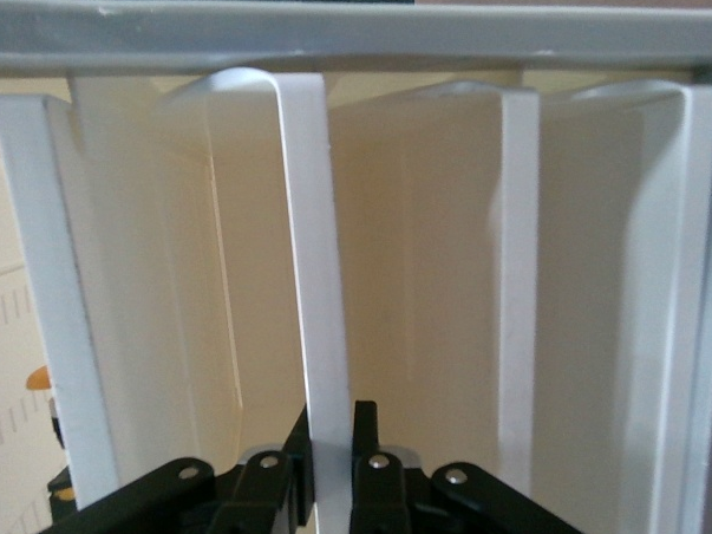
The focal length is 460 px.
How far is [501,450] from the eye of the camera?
0.510ft

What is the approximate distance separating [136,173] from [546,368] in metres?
0.211

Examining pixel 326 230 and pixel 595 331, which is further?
pixel 595 331

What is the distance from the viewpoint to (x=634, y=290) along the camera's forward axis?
0.592ft

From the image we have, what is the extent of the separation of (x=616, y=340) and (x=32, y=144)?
0.216 m

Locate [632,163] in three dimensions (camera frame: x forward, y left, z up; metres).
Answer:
(0.175, -0.108, 0.040)

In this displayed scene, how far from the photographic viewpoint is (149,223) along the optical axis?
18.0 cm

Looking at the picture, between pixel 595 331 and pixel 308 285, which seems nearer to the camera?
pixel 308 285

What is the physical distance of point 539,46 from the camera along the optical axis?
0.126 m

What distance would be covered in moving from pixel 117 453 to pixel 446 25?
0.495 ft

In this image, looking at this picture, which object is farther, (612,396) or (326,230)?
(612,396)

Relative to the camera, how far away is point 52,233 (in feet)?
0.386

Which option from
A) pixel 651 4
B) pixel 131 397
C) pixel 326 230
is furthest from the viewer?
pixel 651 4

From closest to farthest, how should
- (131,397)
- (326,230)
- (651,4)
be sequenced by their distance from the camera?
(326,230)
(131,397)
(651,4)

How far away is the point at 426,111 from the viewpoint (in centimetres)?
16.2

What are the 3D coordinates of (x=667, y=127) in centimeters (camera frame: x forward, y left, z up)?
(15.8, -11.0, 5.0)

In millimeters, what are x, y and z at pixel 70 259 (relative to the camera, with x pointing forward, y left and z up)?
(120, 74, 2)

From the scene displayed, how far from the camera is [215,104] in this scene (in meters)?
0.139

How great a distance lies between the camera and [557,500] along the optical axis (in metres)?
0.244

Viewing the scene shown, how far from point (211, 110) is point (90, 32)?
45 mm

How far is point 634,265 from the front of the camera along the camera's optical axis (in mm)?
179

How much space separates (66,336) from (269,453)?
0.062 m

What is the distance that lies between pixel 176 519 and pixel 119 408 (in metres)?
0.049
